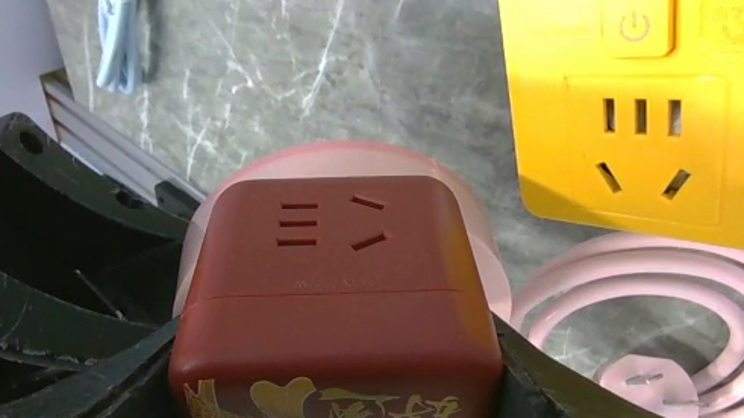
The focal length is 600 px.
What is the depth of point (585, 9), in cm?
11.5
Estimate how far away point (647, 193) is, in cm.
12.5
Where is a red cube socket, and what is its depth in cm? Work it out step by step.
Location: (337, 367)
Edge pixels: (171, 359), (499, 350)
Size in pixels = √((499 − 171)² + (359 − 350)²) = 328 px
Physical size ≈ 5.3 cm
Depth = focal length × physical size / size in pixels = 600 × 5.3 / 328 = 9.7 cm
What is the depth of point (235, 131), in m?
0.388
